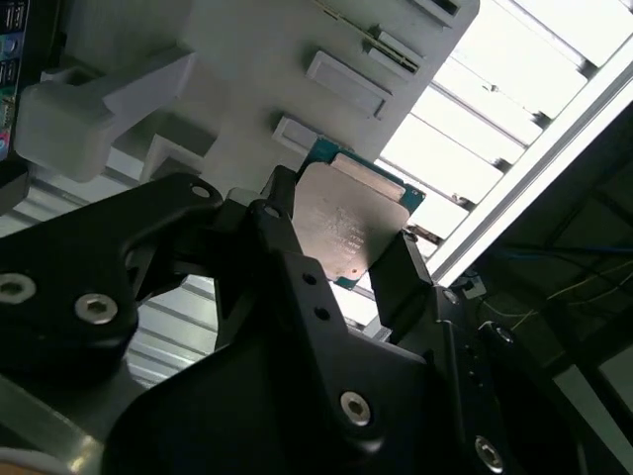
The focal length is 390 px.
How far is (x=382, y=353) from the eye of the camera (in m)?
0.085

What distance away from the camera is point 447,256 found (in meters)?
0.343

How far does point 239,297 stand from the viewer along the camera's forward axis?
9.6 cm

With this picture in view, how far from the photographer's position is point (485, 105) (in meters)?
0.275

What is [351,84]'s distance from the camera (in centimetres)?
25.2

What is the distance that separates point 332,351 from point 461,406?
2.7 centimetres

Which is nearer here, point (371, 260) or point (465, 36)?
point (371, 260)

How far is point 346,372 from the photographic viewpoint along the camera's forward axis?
0.066m

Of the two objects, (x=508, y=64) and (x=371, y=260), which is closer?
(x=371, y=260)

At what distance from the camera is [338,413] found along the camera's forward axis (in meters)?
0.058

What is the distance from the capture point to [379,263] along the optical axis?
151 millimetres

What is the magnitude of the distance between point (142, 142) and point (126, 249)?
24.1 cm

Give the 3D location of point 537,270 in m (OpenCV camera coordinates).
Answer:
(0.771, 0.122, 1.345)

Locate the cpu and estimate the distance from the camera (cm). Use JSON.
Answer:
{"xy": [348, 221], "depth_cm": 14.3}

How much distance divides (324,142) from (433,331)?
70 millimetres

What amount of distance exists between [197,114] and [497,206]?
0.242 m

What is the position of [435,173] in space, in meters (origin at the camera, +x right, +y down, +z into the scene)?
(0.093, -0.048, 0.302)

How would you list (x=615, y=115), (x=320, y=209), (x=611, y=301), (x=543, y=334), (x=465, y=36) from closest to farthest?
(x=320, y=209), (x=465, y=36), (x=615, y=115), (x=611, y=301), (x=543, y=334)
